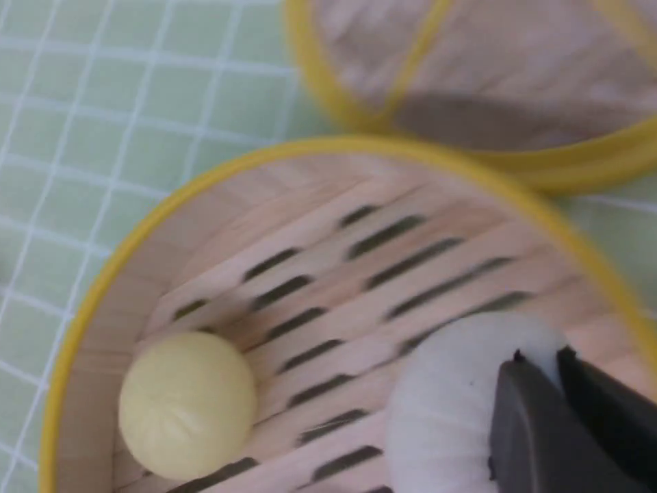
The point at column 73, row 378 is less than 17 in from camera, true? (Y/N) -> Y.
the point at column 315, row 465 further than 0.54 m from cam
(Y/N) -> N.
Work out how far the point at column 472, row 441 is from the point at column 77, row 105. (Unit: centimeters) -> Roughly 35.0 cm.
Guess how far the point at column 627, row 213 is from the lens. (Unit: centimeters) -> Roughly 24.1 cm.
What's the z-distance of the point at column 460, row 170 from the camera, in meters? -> Roughly 0.202 m.
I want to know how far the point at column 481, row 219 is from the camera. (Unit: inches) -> Roughly 8.7 in.
